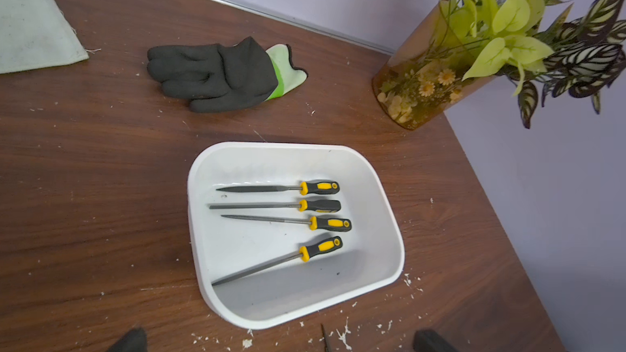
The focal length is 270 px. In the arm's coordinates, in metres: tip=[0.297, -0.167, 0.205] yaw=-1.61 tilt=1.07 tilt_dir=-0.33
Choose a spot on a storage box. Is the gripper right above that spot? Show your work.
Storage box: pixel (308, 150)
Spot straight below the gripper: (175, 345)
Error right in the image ≈ 0.105 m
Error up in the image ≈ 0.185 m
Image right, in the arm's axes = (cos(yaw), sin(yaw)) = (cos(-1.61), sin(-1.61)) = (-0.039, -0.999)
Image up, in the arm's axes = (-sin(yaw), cos(yaw)) = (0.999, -0.039)
Move = error right × image right + error up × image up = 0.105 × (-0.039, -0.999) + 0.185 × (0.999, -0.039) = (0.181, -0.112) m
New position = tip + move = (0.297, -0.167) + (0.181, -0.112) = (0.478, -0.279) m
Distance to move = √(0.181² + (-0.112)²) = 0.213 m
Lined up (within 0.02 m)? 0.213 ≥ 0.02, so no
